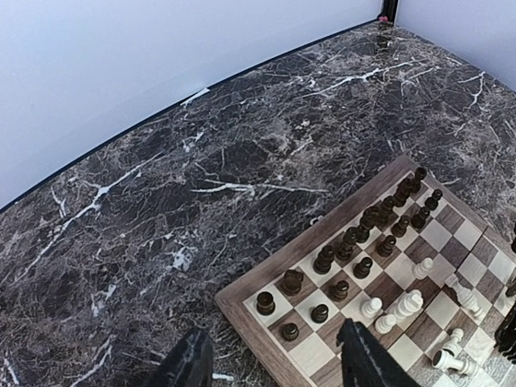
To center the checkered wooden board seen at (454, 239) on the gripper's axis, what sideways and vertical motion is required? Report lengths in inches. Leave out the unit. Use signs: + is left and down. (-7.9, 4.1)
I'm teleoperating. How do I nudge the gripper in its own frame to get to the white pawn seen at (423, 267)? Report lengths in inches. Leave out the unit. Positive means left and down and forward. (-5.6, 4.2, 5.8)
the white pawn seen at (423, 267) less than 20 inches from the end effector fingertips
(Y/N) Y.
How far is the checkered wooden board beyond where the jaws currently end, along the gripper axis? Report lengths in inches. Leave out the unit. 7.4
